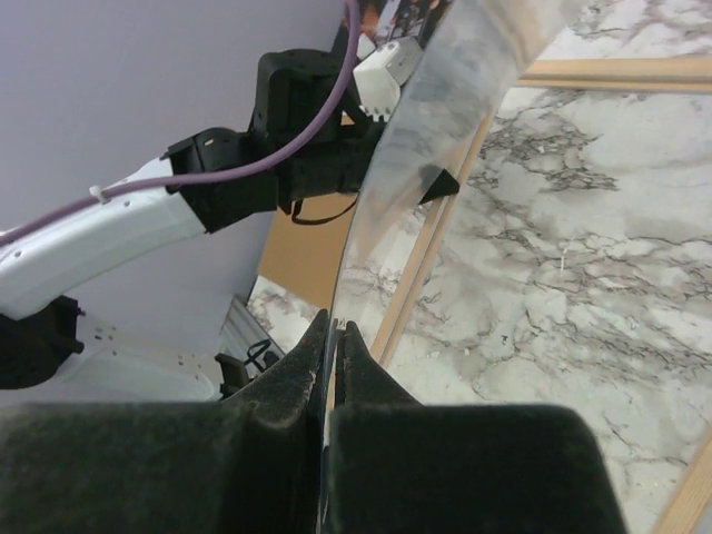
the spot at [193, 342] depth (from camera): 883 millimeters
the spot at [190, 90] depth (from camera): 710 millimeters
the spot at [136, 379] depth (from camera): 484 millimeters
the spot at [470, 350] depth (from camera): 458 millimeters
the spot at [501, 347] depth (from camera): 432 millimeters
